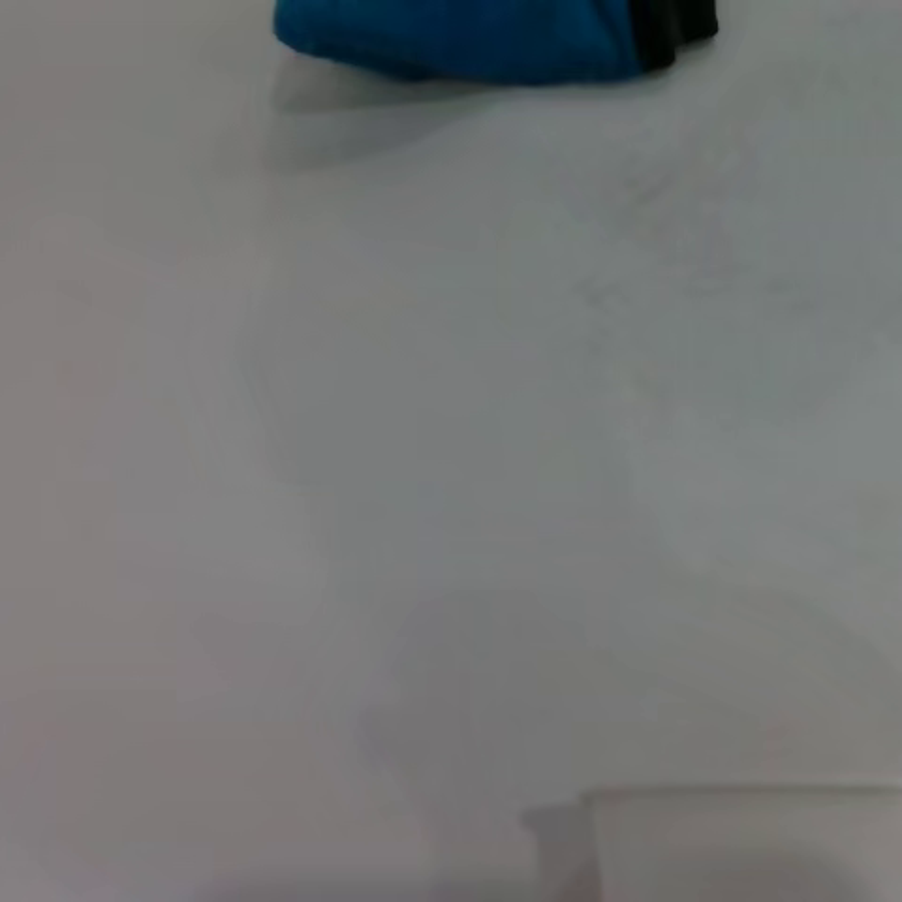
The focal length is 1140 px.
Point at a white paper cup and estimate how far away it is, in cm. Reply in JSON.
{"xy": [752, 840], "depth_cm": 21.9}
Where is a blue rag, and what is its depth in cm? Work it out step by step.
Location: (506, 42)
Opposite edges: (284, 42), (694, 42)
Apparent size = 694 - 284 = 410 px
Real size ~ 10.6 cm
Depth = focal length * real size / apparent size = 1140 * 10.6 / 410 = 29.5 cm
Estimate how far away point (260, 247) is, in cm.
30.6
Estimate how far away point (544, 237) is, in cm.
29.2
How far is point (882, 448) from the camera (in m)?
0.25
